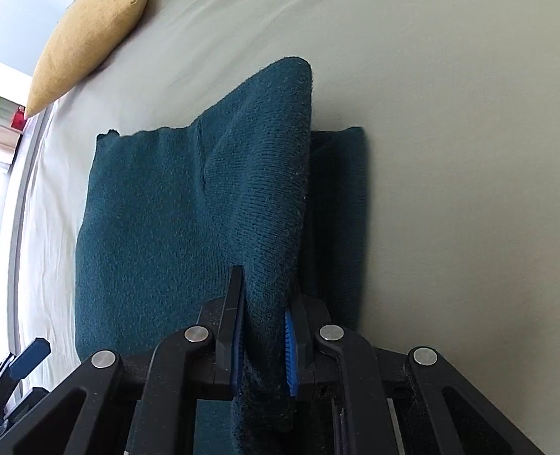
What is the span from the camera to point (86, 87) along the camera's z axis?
434mm

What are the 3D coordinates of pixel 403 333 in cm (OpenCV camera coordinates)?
(5.5, 4.8, 12.1)

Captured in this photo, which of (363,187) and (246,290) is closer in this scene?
(246,290)

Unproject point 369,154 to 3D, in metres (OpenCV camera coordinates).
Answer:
(0.047, -0.037, 0.148)

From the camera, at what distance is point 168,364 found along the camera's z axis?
64mm

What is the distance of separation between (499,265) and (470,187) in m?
0.038

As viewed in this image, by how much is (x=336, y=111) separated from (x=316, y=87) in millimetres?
25

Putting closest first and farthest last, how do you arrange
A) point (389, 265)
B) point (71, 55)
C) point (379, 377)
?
point (379, 377), point (389, 265), point (71, 55)

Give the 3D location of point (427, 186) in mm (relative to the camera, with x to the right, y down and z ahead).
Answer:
(69, -18, 130)

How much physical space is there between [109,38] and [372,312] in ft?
1.723

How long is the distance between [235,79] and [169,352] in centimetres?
20.9

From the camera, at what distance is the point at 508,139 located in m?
0.109

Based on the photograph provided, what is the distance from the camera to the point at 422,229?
128 millimetres

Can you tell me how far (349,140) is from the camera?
0.147 meters

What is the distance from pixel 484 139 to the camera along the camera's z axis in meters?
0.116

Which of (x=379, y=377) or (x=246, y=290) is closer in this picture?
(x=379, y=377)

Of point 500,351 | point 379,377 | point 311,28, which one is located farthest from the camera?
point 311,28

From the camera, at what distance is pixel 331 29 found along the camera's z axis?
17.4cm

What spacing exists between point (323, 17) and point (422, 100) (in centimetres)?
10.5

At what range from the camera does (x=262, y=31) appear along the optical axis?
0.211 meters

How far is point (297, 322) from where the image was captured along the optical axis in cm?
8.4

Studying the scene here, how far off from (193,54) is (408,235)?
0.852ft

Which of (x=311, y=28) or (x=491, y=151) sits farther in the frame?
(x=311, y=28)
